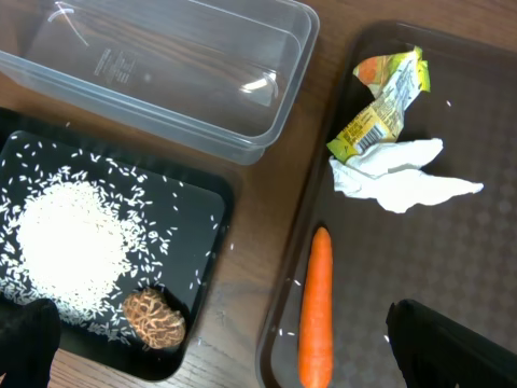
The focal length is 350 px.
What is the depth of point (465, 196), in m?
0.350
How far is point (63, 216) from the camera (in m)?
0.358
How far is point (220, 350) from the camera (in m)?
0.329
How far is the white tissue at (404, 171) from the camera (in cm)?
33.3
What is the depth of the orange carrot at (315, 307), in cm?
31.4
